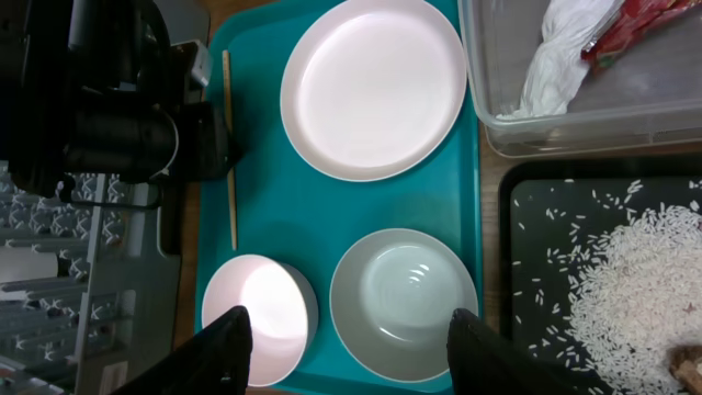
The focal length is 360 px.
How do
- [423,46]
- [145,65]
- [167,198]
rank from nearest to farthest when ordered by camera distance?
1. [145,65]
2. [423,46]
3. [167,198]

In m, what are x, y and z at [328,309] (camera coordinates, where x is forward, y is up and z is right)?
(0.355, -0.114, -0.019)

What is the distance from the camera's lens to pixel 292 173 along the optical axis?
38.6 cm

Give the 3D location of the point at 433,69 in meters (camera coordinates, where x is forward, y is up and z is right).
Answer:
(0.334, 0.119, 0.081)

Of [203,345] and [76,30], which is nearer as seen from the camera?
[203,345]

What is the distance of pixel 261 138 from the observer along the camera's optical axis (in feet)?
1.330

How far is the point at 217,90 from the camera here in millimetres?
431

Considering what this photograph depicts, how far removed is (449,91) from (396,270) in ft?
0.559

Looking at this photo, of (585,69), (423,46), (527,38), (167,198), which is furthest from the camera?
(167,198)

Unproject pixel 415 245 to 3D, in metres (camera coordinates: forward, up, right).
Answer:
(0.316, -0.044, 0.060)

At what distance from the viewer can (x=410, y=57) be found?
0.343 m

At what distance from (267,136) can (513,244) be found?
276 millimetres

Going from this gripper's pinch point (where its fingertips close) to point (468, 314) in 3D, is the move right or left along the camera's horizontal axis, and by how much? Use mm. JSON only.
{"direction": "right", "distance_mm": 30}

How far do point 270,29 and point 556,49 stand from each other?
0.991ft

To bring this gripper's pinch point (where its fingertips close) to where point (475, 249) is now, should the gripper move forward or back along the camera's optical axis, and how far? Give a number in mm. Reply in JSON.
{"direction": "forward", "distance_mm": 205}

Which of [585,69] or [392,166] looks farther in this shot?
[392,166]

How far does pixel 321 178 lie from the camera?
1.221 feet

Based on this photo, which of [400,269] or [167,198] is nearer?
[400,269]

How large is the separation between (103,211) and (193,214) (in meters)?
0.099

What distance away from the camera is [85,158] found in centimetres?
22.7

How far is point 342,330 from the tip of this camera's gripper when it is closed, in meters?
0.225

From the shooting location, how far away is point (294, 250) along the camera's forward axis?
0.376m

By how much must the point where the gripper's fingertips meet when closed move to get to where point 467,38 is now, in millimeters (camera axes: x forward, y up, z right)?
(133, 136, 77)

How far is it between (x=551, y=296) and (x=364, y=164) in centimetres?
19.6

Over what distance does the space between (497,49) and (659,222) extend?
187mm

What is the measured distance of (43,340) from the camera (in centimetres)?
45.4

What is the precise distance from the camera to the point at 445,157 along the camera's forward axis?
12.84 inches
